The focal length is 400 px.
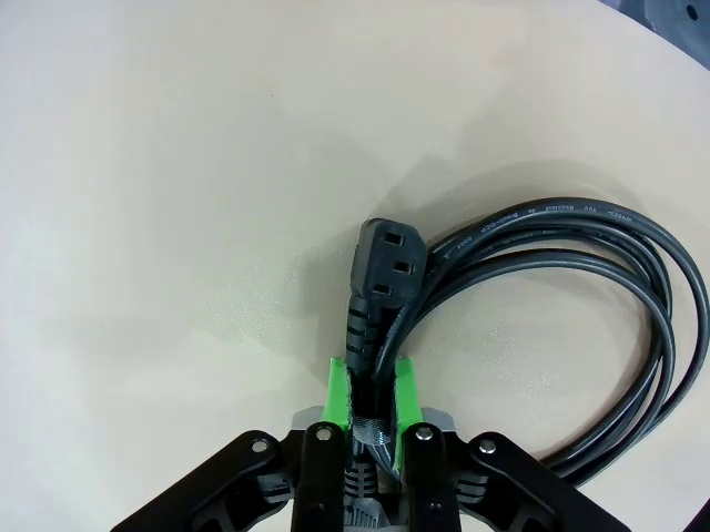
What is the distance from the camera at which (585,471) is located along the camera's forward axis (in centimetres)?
16.5

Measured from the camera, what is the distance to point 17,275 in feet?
0.512

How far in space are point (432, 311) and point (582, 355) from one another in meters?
0.072

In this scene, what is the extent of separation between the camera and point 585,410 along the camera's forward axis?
15.9 cm

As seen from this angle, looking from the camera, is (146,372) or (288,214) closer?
(288,214)

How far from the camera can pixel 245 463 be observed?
8.6cm

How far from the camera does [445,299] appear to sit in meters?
0.137

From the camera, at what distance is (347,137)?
0.133 m

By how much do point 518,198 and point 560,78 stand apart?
5.0cm

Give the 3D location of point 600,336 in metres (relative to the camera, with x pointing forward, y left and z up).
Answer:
(0.149, -0.105, -0.026)

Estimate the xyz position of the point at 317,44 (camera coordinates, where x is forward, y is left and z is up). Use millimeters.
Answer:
(124, 14, 81)

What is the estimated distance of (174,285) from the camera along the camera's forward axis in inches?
5.97

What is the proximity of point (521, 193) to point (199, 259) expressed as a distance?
12.4 centimetres

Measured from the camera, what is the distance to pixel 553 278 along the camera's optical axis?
0.143 metres

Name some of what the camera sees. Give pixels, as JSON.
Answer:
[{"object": "coiled cable", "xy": [560, 235]}]

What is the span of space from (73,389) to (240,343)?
0.112 metres

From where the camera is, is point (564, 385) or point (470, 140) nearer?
point (470, 140)
